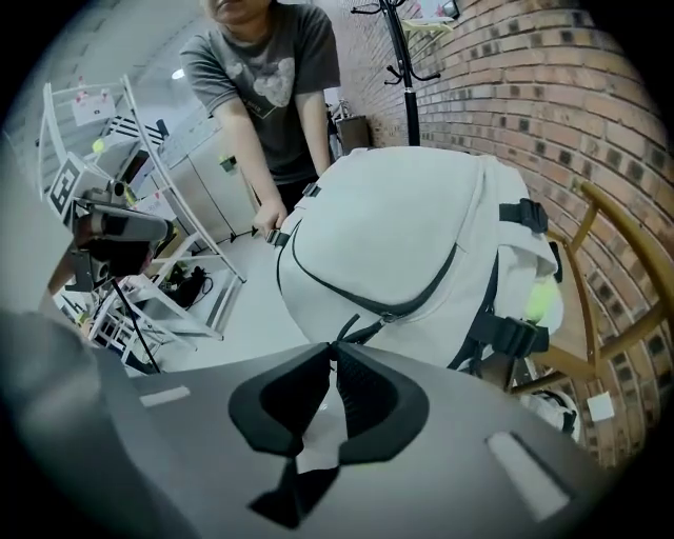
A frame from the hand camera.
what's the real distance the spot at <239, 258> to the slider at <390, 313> roughly 6.5 ft
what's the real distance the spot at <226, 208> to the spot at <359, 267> roughly 7.9 ft
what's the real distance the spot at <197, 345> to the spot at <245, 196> roughly 5.7 ft
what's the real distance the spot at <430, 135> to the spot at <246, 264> roughly 6.4 ft
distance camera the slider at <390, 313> roughly 0.5 ft
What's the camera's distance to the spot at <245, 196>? roughly 5.7 ft
